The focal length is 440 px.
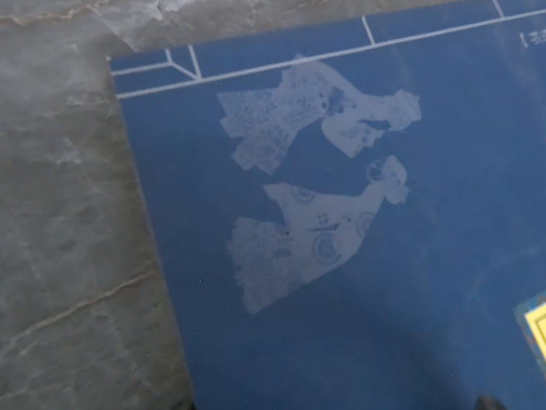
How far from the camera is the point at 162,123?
10.9 cm

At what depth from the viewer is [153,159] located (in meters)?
0.106

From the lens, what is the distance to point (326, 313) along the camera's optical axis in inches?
3.99

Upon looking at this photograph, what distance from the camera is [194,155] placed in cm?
10.8

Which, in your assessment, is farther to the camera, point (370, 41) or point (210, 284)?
point (370, 41)

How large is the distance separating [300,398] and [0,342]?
0.059m

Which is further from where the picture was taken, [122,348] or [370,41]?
[370,41]

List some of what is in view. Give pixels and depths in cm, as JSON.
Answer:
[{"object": "navy blue book", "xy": [397, 275], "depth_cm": 10.6}]

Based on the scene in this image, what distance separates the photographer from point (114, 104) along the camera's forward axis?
114mm

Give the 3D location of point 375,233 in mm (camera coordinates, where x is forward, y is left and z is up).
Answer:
(109, -26, -6)

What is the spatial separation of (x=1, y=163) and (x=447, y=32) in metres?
0.124

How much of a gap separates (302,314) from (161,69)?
0.065m

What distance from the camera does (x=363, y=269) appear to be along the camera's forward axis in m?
0.106

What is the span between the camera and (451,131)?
0.403 feet

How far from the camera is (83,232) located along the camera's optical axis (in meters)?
0.106

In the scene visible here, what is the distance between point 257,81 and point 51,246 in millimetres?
58

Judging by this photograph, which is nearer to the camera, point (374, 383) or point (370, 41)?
point (374, 383)

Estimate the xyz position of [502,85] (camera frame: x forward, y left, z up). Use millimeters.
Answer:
(131, -74, 36)
